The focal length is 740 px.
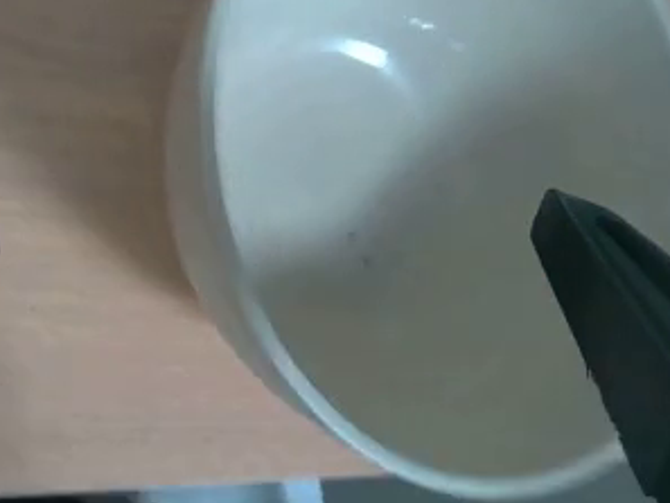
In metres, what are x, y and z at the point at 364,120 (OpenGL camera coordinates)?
(0.007, 0.037, -0.210)

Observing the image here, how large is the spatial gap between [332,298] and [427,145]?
53 millimetres

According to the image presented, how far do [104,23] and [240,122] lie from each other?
42mm

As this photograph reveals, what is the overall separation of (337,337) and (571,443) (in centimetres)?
6.3

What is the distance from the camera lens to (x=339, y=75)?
0.20 meters

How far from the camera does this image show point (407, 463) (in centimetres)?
14.3

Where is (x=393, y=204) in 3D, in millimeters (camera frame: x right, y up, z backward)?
(16, 14, -219)

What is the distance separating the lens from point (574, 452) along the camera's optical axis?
0.17m

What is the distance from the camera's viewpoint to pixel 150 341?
188 mm

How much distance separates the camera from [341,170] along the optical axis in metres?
0.21

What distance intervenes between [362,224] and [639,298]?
11.7 cm

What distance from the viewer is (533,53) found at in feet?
0.68

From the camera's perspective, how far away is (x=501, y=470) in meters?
0.16

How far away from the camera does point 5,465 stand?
0.17 m

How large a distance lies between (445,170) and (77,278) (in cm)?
10.8

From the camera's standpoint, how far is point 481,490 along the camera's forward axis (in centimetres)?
15.4

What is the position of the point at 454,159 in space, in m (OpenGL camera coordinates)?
(0.033, 0.026, -0.219)

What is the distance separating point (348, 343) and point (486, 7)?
96 mm
